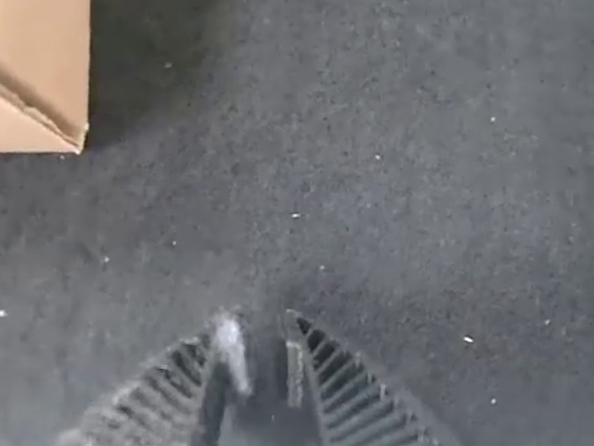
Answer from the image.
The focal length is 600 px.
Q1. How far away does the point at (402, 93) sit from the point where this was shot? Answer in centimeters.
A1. 14.4cm.

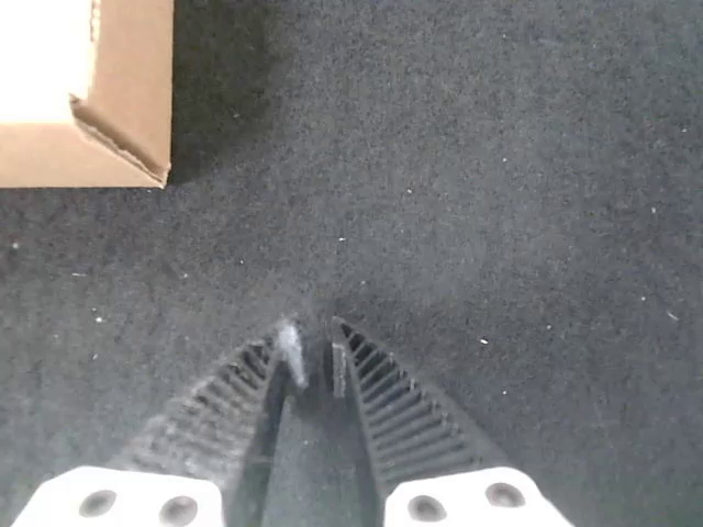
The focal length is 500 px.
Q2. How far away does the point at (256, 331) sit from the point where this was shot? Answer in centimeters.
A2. 13.9cm.

